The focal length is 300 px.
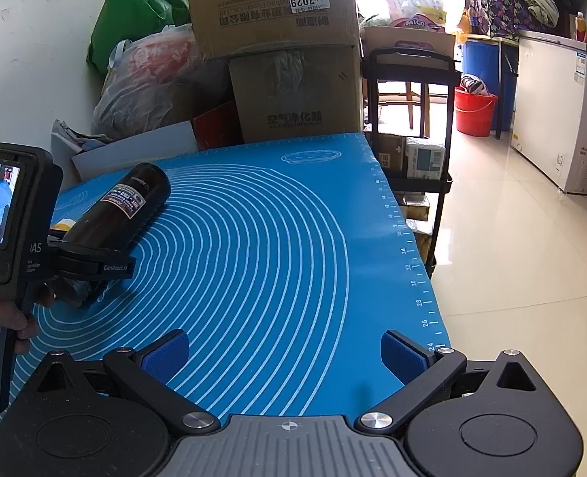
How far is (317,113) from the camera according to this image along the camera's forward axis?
0.543 m

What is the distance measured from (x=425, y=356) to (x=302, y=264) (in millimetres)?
169

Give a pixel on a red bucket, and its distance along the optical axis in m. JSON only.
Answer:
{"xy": [475, 110], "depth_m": 1.642}

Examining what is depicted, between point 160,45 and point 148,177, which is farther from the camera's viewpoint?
point 160,45

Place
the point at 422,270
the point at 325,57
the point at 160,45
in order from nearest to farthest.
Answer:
the point at 422,270 < the point at 325,57 < the point at 160,45

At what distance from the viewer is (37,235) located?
0.484 feet

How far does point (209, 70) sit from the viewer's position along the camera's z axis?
574 millimetres

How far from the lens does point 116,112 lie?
557 millimetres

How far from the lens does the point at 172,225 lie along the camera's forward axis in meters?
0.343

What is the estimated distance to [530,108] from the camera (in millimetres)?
1320

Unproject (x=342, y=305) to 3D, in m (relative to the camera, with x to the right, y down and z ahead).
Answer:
(0.036, 0.048, 0.214)

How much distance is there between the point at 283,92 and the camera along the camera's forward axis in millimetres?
526

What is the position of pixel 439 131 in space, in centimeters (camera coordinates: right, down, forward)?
(88.3, -66.6, 162.2)

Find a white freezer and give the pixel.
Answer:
(554, 112)

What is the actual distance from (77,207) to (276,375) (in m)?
0.512

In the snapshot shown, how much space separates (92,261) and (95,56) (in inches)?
30.37

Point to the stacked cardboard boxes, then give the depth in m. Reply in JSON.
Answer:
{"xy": [287, 59], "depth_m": 0.485}

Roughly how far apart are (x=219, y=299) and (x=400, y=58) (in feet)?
1.799

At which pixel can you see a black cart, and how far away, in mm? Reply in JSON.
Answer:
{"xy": [449, 113], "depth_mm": 532}

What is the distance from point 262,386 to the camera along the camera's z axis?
0.560 feet

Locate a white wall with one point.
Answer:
(28, 59)

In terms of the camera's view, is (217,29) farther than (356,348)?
Yes
